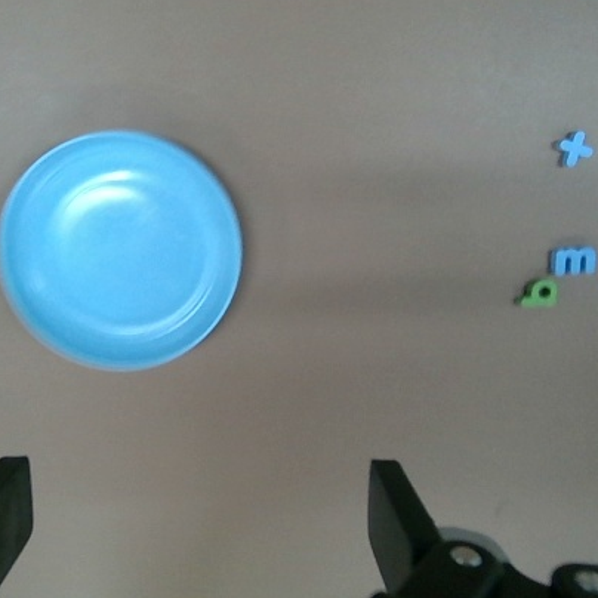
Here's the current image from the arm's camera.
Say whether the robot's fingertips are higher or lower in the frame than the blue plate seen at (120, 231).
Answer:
Lower
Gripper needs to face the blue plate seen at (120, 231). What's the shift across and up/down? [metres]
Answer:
Left: 0.088 m / up: 0.070 m
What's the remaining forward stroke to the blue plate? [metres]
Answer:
0.333 m
